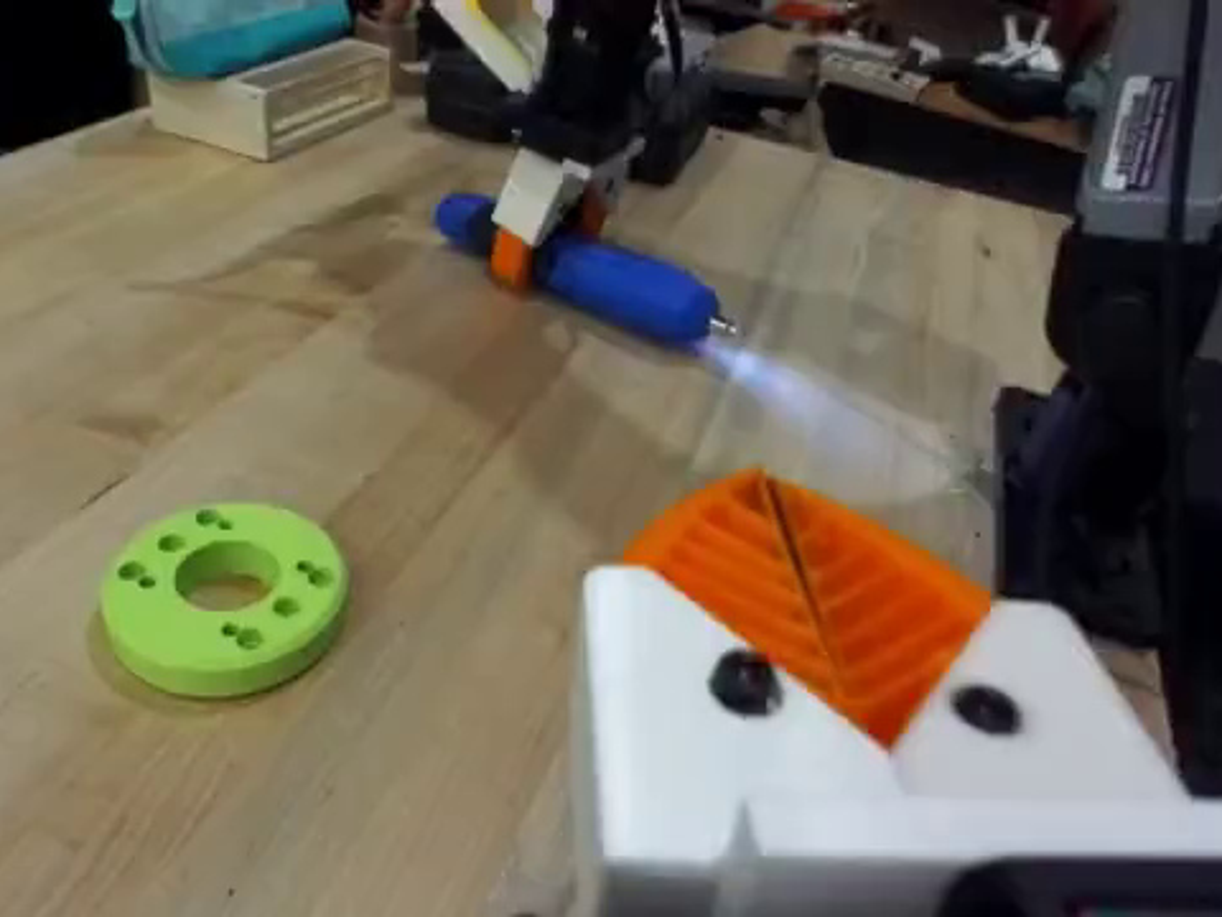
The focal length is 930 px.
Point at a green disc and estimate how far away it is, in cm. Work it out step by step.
Pixel: (212, 653)
Edges: (103, 601), (342, 601)
Apparent size = 342 - 103 = 239 px
Real size ~ 8.5 cm
Distance = focal length * real size / apparent size = 930 * 8.5 / 239 = 33.1 cm
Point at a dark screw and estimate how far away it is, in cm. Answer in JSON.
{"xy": [742, 676], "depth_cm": 10.9}
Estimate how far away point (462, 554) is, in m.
0.408
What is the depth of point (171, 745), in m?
0.315
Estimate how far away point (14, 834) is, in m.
0.285
